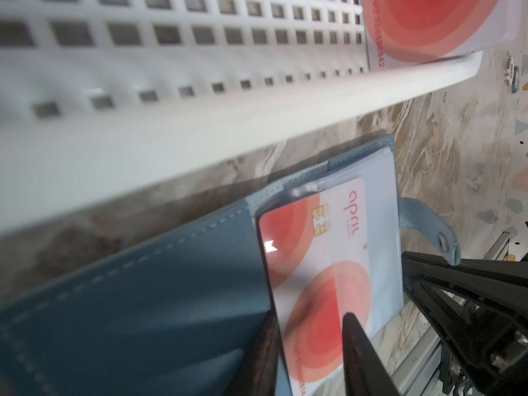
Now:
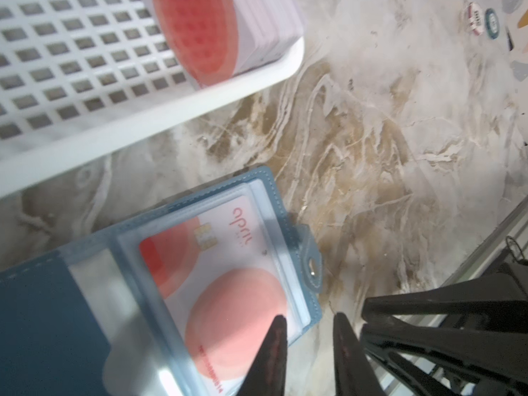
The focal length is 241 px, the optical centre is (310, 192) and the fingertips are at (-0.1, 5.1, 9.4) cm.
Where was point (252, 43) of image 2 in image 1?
[500, 35]
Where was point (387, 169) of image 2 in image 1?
[447, 184]
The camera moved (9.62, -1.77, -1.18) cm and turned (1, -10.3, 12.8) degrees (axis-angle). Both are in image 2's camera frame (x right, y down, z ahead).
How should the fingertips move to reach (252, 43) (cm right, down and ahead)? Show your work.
Same point in image 1: (500, 35)
Lens distortion: small
With the camera's turn undone = (500, 35) rotated by (-1, 10.3, -12.8) degrees = (530, -33)
Parallax in x = 530 - 252 = 278 px
Pixels from centre = 530 - 310 = 220 px
Depth = (focal length · move right - pixels from centre · move ahead) / parallax = (241 · 9.62 - 220 · (-1.18)) / 278 = (2318.42 - (-259.6)) / 278 = 2578.02 / 278 = 9.3 cm
Right of the camera ≈ -2.2 cm
Down from the camera ≈ -5.4 cm
Offset = (right, down, depth) - fingertips = (-2.2, -5.4, 9.3) - (-0.1, 5.1, 9.4) = (-2.1, -10.5, -0.1) cm
Between the fingers? no
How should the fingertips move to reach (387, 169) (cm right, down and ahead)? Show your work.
Same point in image 1: (447, 184)
Lens distortion: small
With the camera's turn undone = (447, 184) rotated by (-1, 10.3, -12.8) degrees = (505, 148)
Parallax in x = 505 - 387 = 118 px
Pixels from centre = 505 - 310 = 195 px
Depth = (focal length · move right - pixels from centre · move ahead) / parallax = (241 · 9.62 - 195 · (-1.18)) / 118 = (2318.42 - (-230.1)) / 118 = 2548.52 / 118 = 21.6 cm
Right of the camera = (x - centre x) · depth / focal length = (387 - 310) · 21.6 / 241 = 6.9 cm
Down from the camera = (y - centre y) · depth / focal length = (169 - 192) · 21.6 / 241 = -2.1 cm
Offset = (right, down, depth) - fingertips = (6.9, -2.1, 21.6) - (-0.1, 5.1, 9.4) = (7.0, -7.2, 12.2) cm
Between the fingers? no
